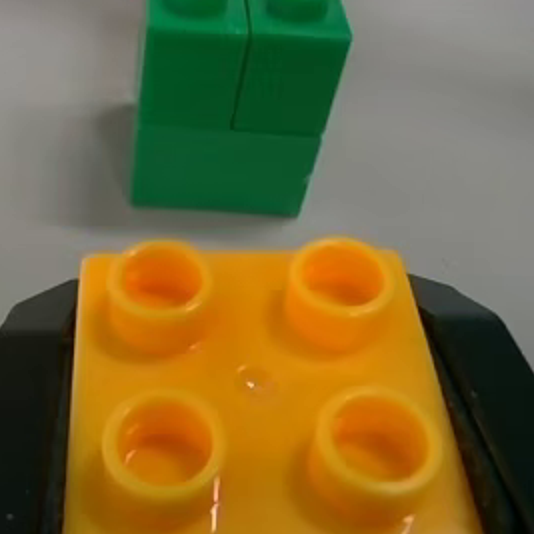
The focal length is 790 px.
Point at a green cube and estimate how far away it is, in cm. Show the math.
Location: (303, 37)
Edges: (250, 27), (348, 30)
Size in pixels = √((348 − 250)² + (30 − 27)²) = 98 px
True size ≈ 1.5 cm
Distance from the camera = focal length × true size / size in pixels = 790 × 1.5 / 98 = 12.1 cm
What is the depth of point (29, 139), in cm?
14.7
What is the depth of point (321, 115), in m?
0.124
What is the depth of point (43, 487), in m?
0.062
